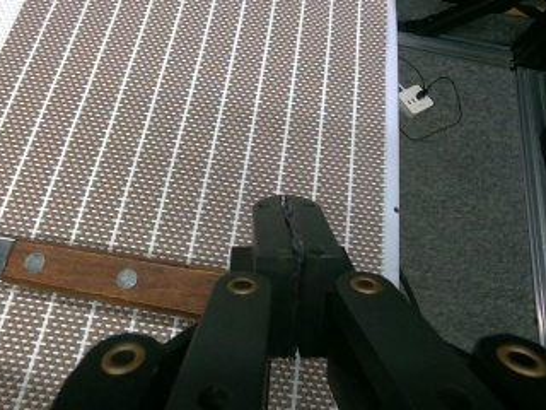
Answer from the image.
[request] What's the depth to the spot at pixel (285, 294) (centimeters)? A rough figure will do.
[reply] 8 centimeters
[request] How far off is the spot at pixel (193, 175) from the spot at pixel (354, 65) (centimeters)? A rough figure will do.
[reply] 8 centimeters
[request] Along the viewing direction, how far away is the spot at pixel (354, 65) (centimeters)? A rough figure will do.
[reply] 16 centimeters
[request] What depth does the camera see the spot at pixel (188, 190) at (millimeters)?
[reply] 127 millimeters
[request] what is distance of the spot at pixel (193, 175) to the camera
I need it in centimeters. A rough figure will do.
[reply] 13 centimeters
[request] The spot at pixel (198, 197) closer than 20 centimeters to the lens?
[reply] Yes
